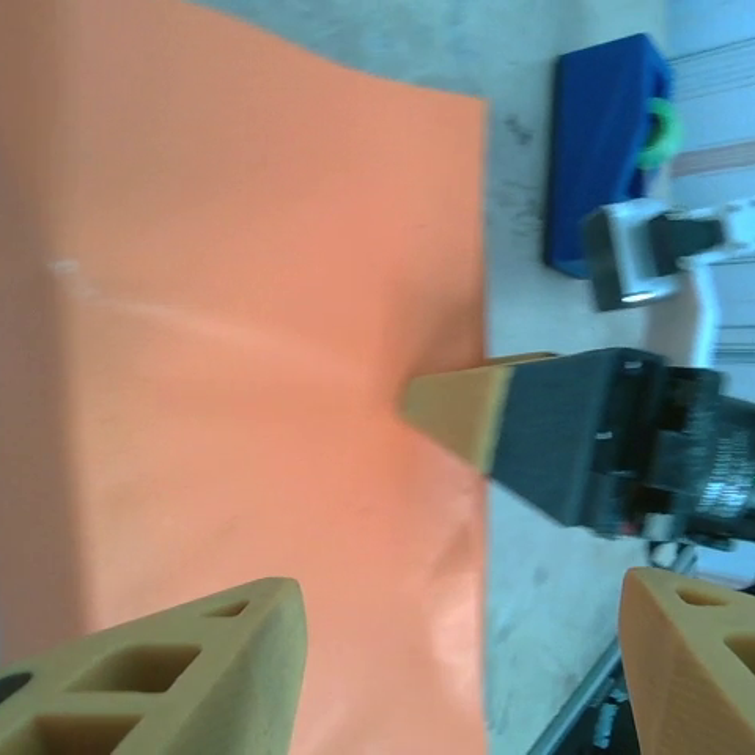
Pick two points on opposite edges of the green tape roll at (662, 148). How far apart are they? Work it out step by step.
Real span: about 4.3 cm
Opposite edges: (656, 166), (668, 102)
Span in pixels = sqrt((668 - 656)^2 + (166 - 102)^2) = 65 px
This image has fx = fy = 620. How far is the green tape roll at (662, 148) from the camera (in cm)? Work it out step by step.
Distance = focal length * real span / span in pixels = 620 * 4.3 / 65 = 41.0 cm
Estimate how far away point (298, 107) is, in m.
0.167
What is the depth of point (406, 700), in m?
0.215
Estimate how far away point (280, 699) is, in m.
0.083
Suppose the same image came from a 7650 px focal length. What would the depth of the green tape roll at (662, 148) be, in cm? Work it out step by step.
Distance = focal length * real span / span in pixels = 7650 * 4.3 / 65 = 506.1 cm
